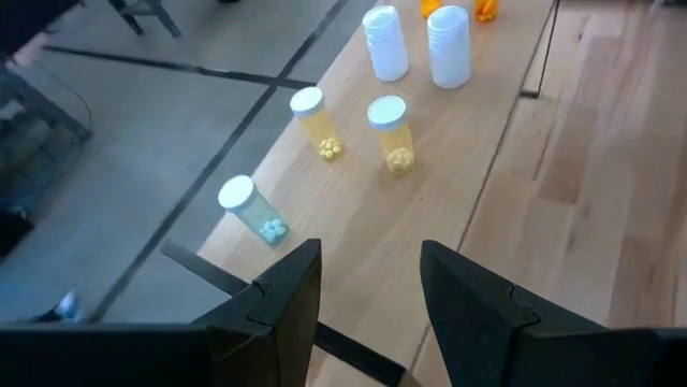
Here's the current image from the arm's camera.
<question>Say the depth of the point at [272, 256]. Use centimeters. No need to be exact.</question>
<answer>27 cm or so.</answer>
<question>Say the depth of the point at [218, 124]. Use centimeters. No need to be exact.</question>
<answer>About 209 cm from the camera.</answer>
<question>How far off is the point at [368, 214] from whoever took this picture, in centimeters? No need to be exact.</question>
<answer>It's roughly 27 cm from the lens.</answer>
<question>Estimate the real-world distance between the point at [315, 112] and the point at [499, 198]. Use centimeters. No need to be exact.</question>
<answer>Around 25 cm, point to point.</answer>
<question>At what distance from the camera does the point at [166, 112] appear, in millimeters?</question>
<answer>Depth: 2339 mm.</answer>
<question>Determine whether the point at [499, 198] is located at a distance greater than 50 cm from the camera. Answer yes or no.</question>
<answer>no</answer>
